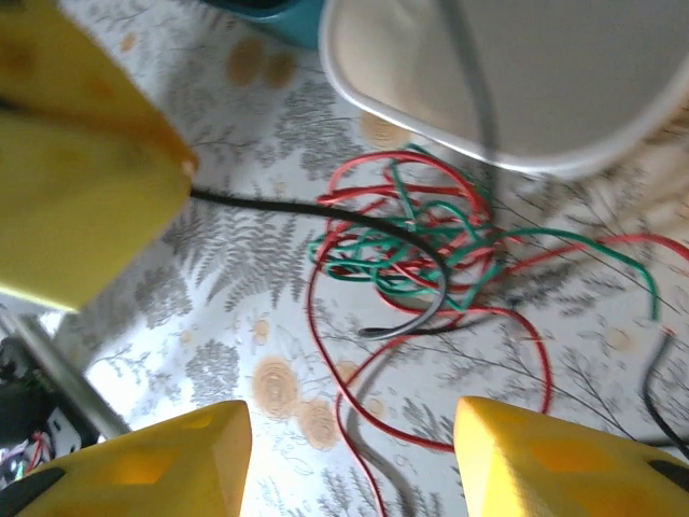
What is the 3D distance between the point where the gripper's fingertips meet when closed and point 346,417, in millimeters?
173

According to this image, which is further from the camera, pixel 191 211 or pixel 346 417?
pixel 191 211

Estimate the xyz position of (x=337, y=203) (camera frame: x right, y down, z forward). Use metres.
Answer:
(-0.007, -0.036, 0.272)

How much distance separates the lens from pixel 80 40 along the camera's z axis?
72 millimetres

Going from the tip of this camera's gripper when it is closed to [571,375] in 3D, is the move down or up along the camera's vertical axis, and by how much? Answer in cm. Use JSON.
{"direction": "down", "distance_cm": 2.0}

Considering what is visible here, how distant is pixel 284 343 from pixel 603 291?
0.190m

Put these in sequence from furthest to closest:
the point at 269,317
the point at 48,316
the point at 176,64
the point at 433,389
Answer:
the point at 48,316 → the point at 176,64 → the point at 269,317 → the point at 433,389

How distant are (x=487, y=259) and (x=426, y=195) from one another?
0.050 meters

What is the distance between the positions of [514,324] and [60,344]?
0.439m

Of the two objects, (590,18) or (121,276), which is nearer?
(590,18)

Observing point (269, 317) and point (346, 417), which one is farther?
point (269, 317)

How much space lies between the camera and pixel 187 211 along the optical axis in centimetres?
34.7

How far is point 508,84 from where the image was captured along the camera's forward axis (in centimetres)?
22.4

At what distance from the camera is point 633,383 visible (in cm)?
18.5

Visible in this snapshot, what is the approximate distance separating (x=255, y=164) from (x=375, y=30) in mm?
131

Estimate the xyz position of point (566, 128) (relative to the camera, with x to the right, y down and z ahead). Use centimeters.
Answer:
(10.9, -6.4, 20.7)

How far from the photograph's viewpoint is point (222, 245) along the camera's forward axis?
323mm

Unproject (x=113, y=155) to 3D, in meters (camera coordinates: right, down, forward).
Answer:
(-0.038, -0.017, 0.068)

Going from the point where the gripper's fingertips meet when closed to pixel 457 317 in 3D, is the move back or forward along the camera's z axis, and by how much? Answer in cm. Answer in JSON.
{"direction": "forward", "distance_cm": 13.4}

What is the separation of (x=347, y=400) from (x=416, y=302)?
7.4cm

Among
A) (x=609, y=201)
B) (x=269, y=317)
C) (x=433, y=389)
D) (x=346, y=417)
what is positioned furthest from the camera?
(x=269, y=317)

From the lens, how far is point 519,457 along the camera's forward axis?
6.5 cm

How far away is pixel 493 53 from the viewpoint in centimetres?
22.9

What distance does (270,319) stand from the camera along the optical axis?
11.49 inches

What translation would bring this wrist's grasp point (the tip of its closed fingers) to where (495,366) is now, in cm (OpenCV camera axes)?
(7.5, 2.0, 12.2)

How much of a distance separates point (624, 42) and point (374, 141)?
13.6 cm

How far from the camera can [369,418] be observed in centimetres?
24.4
